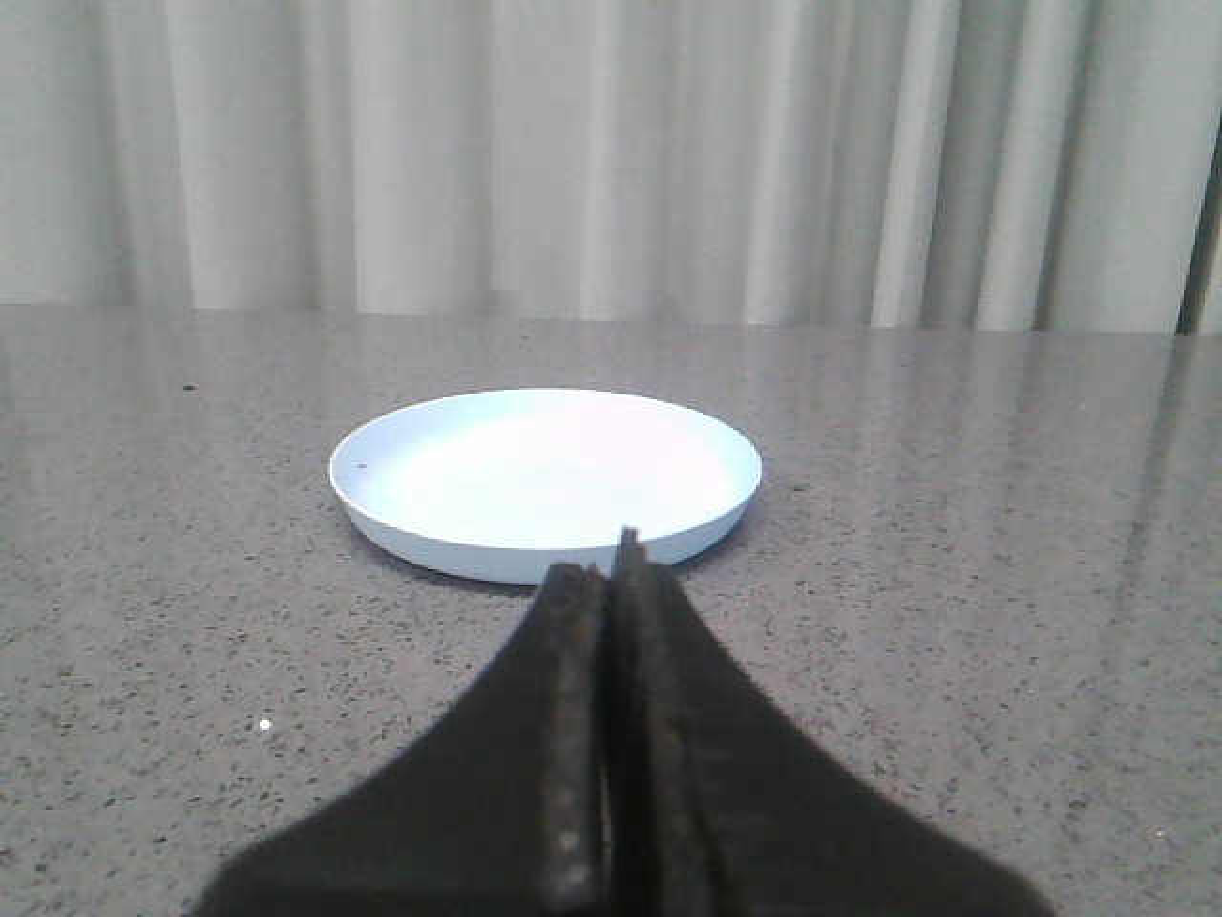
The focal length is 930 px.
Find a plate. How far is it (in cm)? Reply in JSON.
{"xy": [485, 486], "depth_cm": 42.3}
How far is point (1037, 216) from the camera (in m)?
0.733
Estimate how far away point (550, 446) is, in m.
0.471
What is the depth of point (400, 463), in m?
0.433
